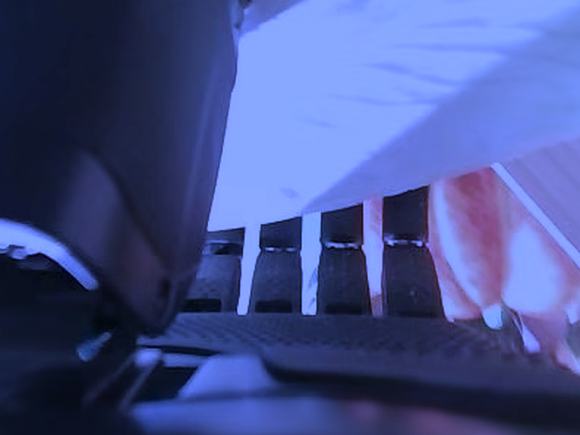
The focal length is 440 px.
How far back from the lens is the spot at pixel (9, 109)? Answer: roughly 2.0 inches
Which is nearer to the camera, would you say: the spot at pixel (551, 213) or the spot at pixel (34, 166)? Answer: the spot at pixel (34, 166)
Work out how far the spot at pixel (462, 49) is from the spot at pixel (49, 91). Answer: roughly 3.2 inches
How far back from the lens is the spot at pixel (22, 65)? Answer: roughly 2.1 inches
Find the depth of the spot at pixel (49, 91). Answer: roughly 2.1 inches
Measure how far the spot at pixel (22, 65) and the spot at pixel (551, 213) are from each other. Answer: roughly 10.0 inches
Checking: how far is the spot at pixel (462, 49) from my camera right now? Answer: roughly 3.7 inches
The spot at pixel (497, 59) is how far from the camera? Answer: roughly 3.7 inches
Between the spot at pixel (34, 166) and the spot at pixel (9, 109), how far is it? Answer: roughly 0.3 inches
